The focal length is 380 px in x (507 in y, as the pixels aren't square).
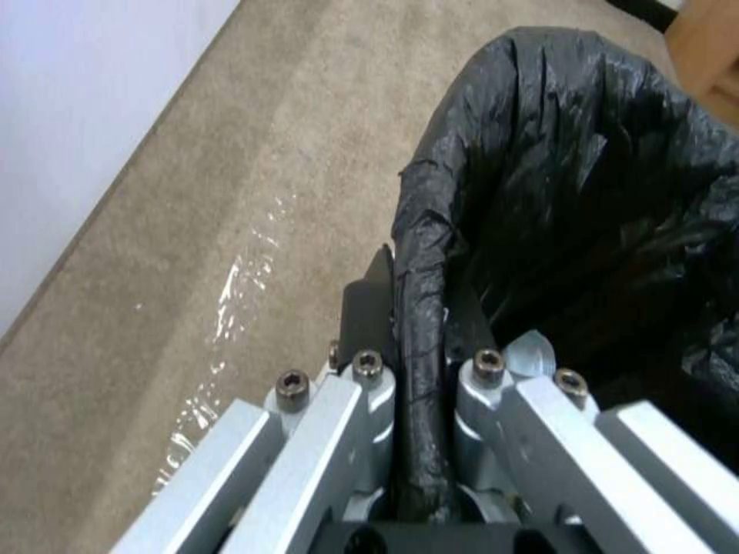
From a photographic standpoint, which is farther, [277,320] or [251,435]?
[277,320]

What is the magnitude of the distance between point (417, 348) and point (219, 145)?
55.0cm

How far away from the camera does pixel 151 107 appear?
20.18 inches

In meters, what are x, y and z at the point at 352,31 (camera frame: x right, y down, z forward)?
(-0.036, -0.375, 0.772)

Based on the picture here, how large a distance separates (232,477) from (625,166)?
0.159 meters

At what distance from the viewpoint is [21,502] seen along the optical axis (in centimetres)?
34.2

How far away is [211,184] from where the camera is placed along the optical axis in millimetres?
534

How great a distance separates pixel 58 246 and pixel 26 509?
0.200m

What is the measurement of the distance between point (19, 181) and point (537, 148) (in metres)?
0.437

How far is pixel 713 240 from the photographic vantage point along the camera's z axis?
0.146 m

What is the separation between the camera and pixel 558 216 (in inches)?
6.09

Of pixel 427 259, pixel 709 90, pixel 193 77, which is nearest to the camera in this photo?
pixel 427 259

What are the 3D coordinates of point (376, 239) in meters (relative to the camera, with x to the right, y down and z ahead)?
(0.010, -0.040, 0.567)

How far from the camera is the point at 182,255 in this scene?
47.9 centimetres

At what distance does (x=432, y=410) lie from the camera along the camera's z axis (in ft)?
0.299

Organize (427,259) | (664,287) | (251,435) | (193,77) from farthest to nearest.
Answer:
1. (193,77)
2. (664,287)
3. (427,259)
4. (251,435)

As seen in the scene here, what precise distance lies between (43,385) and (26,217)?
128 millimetres

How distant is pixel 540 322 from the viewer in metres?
0.183

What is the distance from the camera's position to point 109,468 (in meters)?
0.368

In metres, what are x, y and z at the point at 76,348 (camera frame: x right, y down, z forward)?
(-0.317, 0.059, 0.405)

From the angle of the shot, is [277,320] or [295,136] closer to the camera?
[277,320]

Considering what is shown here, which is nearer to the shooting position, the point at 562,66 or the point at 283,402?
the point at 283,402

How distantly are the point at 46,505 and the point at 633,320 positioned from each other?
18.64 inches
